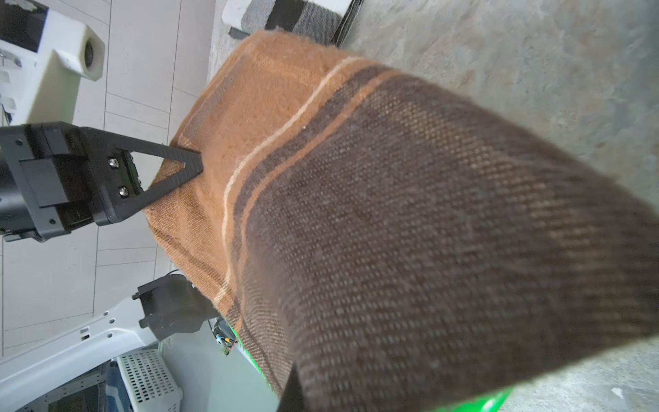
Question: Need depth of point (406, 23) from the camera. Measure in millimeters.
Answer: roughly 276mm

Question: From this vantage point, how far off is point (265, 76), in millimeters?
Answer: roughly 174mm

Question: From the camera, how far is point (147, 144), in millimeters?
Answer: roughly 212mm

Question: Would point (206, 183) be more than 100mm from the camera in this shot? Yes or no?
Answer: yes

